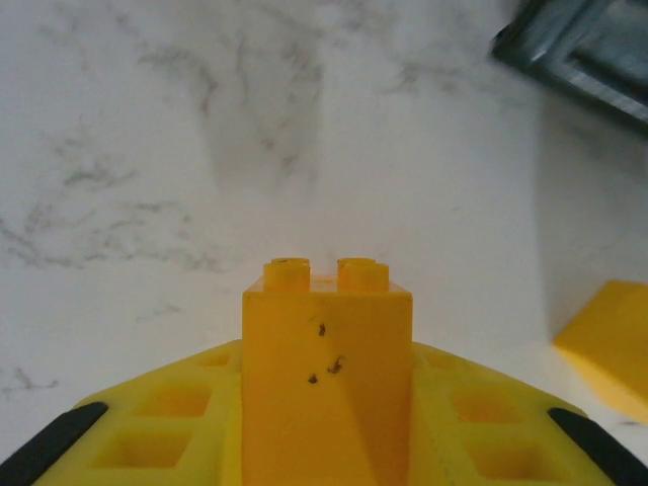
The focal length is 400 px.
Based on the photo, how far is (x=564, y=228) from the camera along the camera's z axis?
0.133m

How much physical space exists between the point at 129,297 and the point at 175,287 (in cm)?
1.4

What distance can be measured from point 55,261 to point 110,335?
0.088 ft

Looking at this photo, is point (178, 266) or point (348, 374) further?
point (178, 266)

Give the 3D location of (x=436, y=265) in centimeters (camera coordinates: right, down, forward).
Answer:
(3.7, 0.8, 12.8)

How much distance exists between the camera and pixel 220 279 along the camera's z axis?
12.0 cm

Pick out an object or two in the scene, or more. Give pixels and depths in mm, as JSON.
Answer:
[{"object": "tall yellow lego", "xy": [325, 375], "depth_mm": 74}, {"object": "black bin", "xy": [583, 51], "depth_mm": 95}]

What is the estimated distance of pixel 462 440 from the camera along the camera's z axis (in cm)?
5.6

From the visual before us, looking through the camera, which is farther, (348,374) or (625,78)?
(625,78)

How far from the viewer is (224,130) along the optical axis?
12.0 centimetres

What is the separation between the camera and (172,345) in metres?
0.119

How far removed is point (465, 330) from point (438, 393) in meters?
0.067

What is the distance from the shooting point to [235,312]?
0.397 ft

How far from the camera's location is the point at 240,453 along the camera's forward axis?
0.231 feet

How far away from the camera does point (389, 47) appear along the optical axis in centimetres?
12.6

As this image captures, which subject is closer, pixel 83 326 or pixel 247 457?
pixel 247 457

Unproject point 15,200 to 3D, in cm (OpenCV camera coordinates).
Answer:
(-8.9, -1.2, 11.4)

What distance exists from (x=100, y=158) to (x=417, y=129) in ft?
0.320
